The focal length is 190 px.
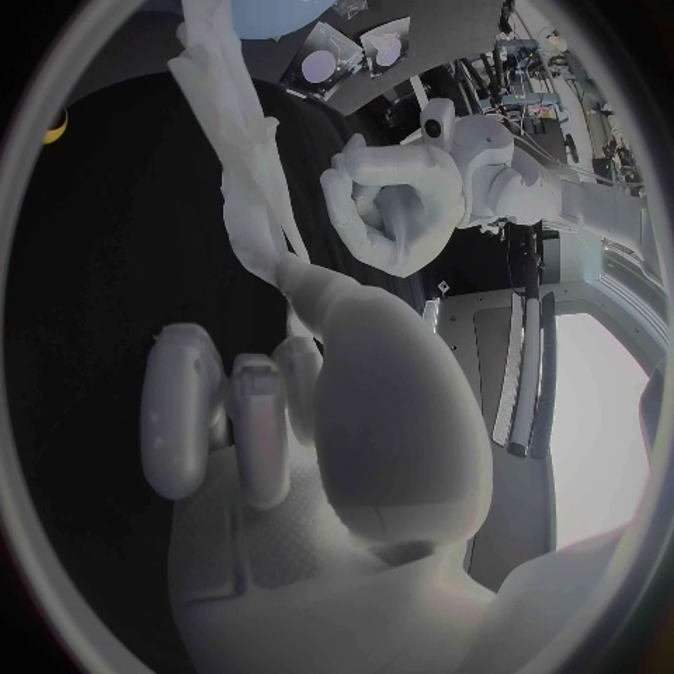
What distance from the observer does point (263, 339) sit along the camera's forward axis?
59.2 cm

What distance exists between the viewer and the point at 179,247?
15.39 inches

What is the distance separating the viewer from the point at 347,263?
40.44 inches

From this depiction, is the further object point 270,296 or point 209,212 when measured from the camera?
point 270,296

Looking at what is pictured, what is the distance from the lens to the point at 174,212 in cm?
37.0

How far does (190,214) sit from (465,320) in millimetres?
2358

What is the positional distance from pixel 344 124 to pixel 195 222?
1284mm

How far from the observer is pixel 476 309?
72.52 inches

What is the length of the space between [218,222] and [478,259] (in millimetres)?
2666

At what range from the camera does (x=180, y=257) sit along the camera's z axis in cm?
39.7

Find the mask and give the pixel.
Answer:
(236, 169)

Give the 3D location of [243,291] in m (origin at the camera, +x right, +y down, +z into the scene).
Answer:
(-0.272, -0.111, 0.544)

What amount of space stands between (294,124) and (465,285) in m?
2.436

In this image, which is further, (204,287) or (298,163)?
(298,163)

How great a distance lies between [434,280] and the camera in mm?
2329

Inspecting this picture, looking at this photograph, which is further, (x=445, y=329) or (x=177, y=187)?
(x=445, y=329)

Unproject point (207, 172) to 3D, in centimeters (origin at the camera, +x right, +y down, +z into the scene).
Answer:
(-37.9, -40.0, 42.0)

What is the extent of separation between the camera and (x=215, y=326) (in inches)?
18.56
